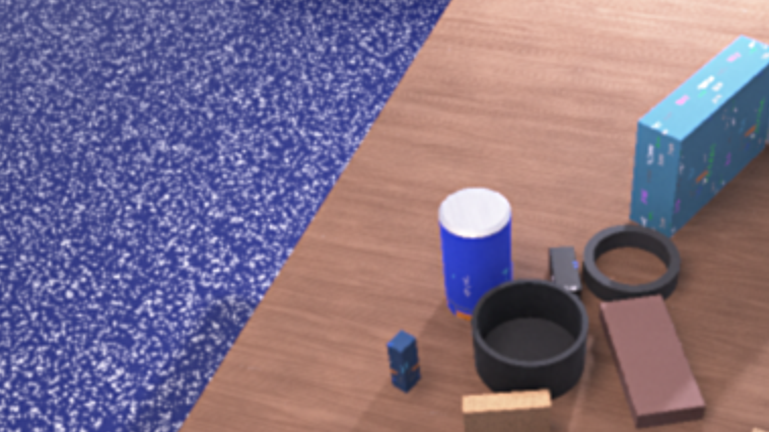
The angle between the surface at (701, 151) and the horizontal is 90 degrees.
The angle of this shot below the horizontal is 42 degrees.
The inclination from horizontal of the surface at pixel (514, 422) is 90 degrees.
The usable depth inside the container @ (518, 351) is 0.048 metres.
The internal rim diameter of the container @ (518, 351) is 0.096 metres.
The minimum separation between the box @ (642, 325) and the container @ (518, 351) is 0.024 metres.
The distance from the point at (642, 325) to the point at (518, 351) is 0.118 metres.
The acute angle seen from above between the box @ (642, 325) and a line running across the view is 85 degrees.
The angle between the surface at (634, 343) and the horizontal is 0 degrees.
